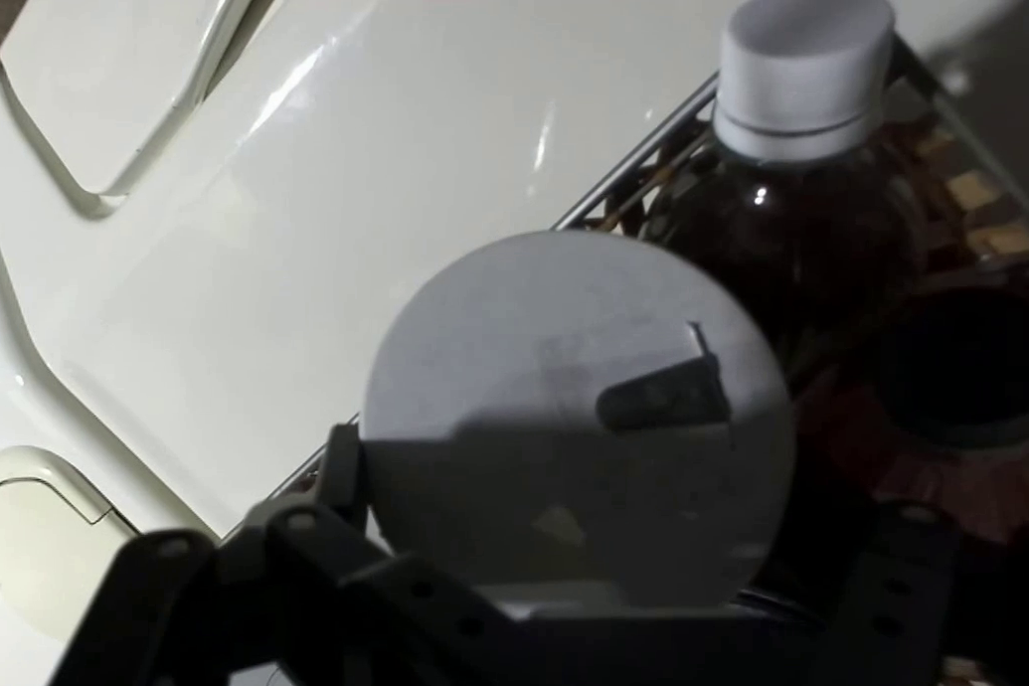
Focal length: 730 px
In a horizontally flipped copy of this image, which side of the small white cap located at [804, 53] would the lid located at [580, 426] be on, left or right?
(A) left
(B) right
B
To crop away whatever lies beyond the lid, on the side opposite the dark bottle located at [782, 212], which edge of the image would you trim, left or right?
(A) left
(B) right
A
Someone directly behind the camera, looking where it looks, wants to face the small white cap located at [804, 53]. Should they turn left or right?
(A) right
(B) left
A
